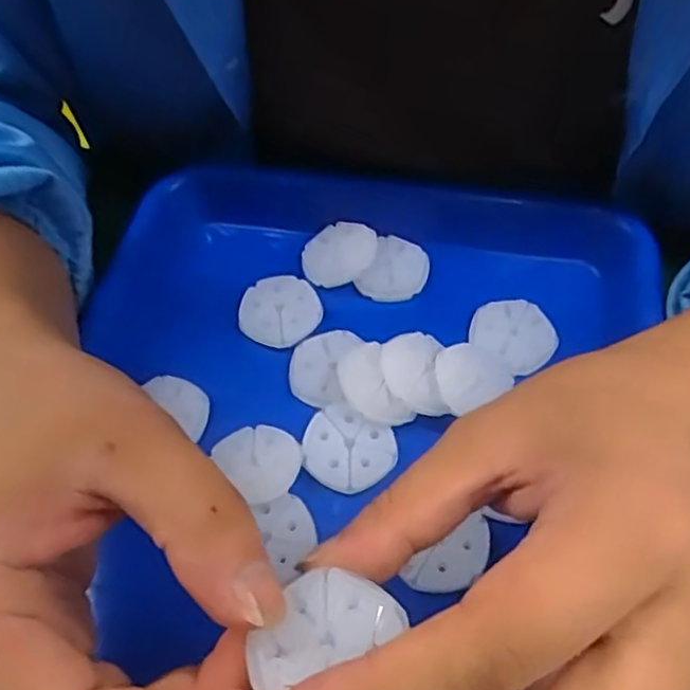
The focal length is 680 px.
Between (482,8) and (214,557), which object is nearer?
(214,557)

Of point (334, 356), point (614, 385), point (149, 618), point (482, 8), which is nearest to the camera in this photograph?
point (614, 385)

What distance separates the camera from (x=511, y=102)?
1.122 ft

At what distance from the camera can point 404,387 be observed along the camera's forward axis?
283mm

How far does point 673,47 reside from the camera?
238mm

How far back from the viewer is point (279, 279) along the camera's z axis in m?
0.331

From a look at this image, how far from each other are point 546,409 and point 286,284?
0.570ft

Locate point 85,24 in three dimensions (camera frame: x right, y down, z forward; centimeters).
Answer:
(-11.1, -13.6, 29.9)

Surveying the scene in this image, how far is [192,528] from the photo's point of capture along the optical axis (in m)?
0.159

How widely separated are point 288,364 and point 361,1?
185 mm

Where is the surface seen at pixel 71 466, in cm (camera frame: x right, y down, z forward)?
(-6.8, 3.0, 17.0)

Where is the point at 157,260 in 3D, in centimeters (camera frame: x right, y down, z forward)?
(-9.2, -4.1, 33.6)

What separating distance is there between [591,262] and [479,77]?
0.354ft

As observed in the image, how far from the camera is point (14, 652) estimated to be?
148mm

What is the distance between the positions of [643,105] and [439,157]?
0.110 meters

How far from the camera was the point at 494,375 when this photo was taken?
11.54 inches

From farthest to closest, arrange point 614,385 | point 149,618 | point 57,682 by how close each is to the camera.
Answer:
point 149,618
point 614,385
point 57,682

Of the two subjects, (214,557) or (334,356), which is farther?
(334,356)

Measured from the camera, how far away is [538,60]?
1.100ft

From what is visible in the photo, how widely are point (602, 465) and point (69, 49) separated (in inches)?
11.24

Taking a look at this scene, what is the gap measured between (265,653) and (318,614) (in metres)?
0.016

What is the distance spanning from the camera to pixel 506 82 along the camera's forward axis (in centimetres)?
34.2

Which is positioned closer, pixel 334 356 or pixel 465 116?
pixel 334 356
